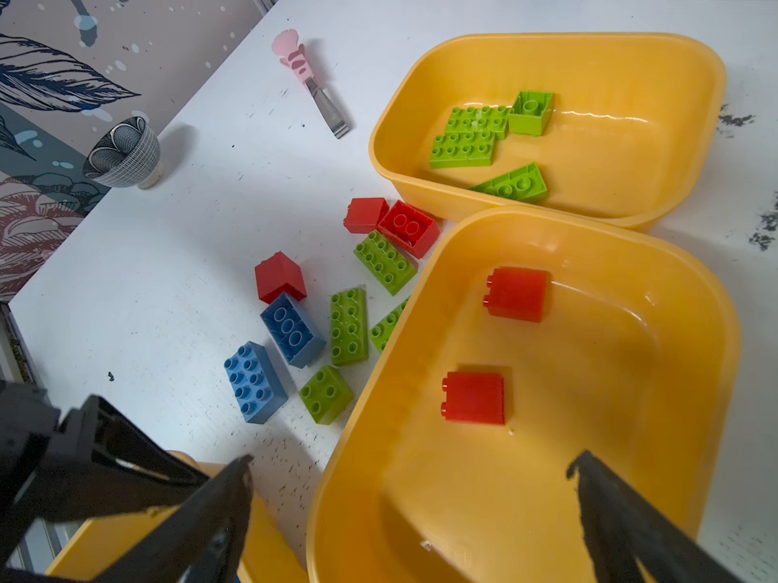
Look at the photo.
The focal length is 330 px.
**Question:** Coming at the small red studded plastic brick at (279,276) from the same side as the red lego at (519,286): is that the right or left in the camera image?
**Answer:** right

**Question:** To touch the small red studded plastic brick at (279,276) and then the red lego at (519,286), should the gripper travel to the right or left?
**Answer:** right

